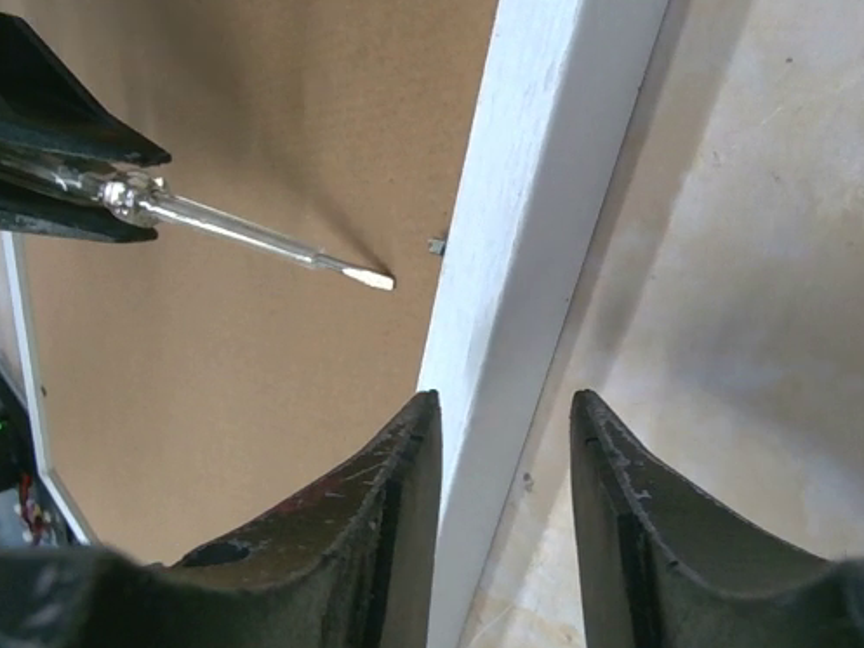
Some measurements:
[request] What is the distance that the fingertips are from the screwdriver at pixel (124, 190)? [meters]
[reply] ~0.113 m
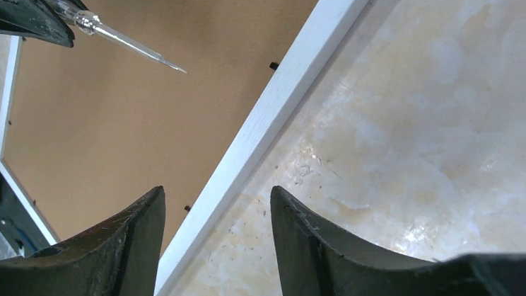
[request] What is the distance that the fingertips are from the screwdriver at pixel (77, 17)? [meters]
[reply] ~0.140 m
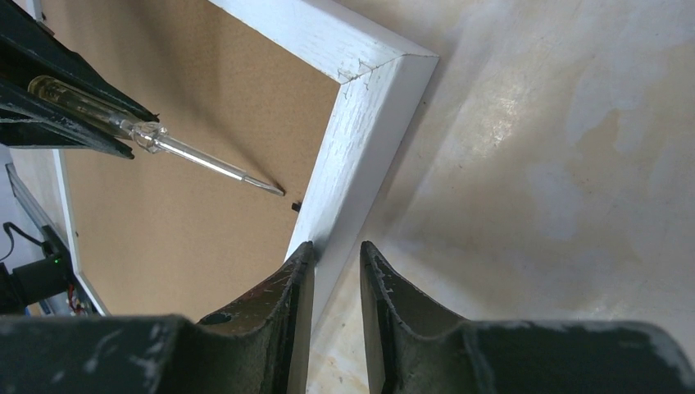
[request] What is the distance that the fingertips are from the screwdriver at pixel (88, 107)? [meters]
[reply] ~0.130 m
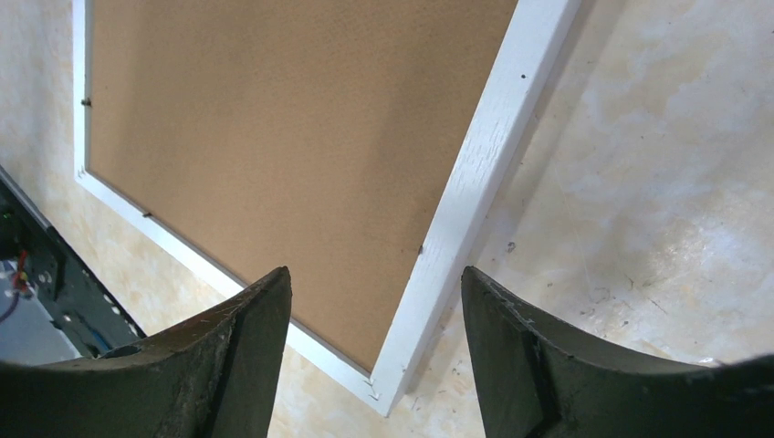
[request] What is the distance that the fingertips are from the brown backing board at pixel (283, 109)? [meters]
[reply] ~0.127 m
